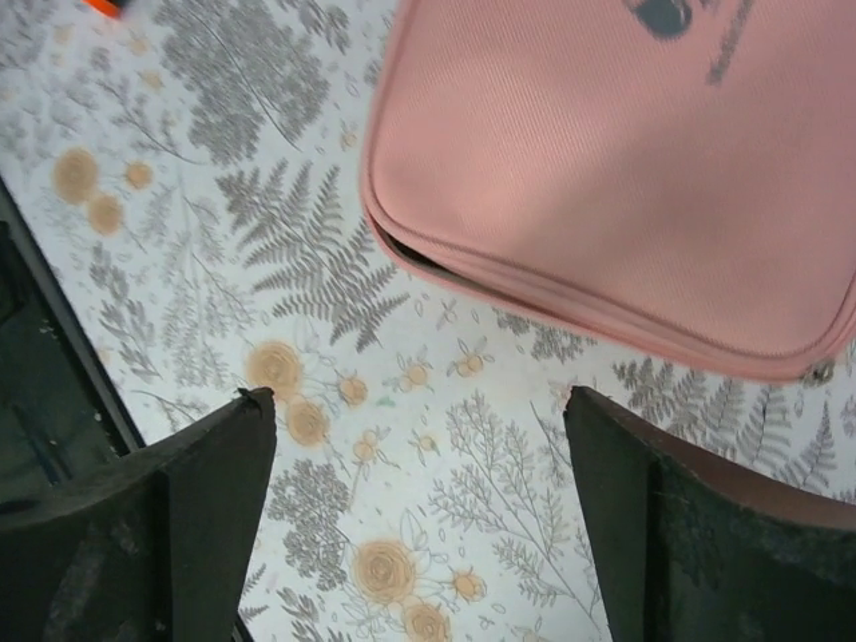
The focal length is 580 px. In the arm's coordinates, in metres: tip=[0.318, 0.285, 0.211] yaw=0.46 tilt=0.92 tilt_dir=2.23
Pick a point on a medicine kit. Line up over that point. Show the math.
Medicine kit: pixel (653, 161)
Going straight down, the gripper lands at: (508, 365)
Gap right in the picture ~ 0.071 m
Gap up in the picture ~ 0.087 m
Picture right, in the arm's axes = (cos(yaw), sin(yaw)) = (cos(0.46), sin(0.46)) = (0.896, 0.444)
Picture up, in the arm's axes = (-sin(yaw), cos(yaw)) = (-0.444, 0.896)
Move = gap right * picture right + gap up * picture up = 0.071 * (0.896, 0.444) + 0.087 * (-0.444, 0.896) = (0.025, 0.109) m
Target = tip + move = (0.318, 0.285) + (0.025, 0.109) = (0.343, 0.394) m
Distance to move = sqrt(0.025**2 + 0.109**2) = 0.112 m
Lined up to begin with (within 0.02 m)? 0.112 >= 0.02, so no
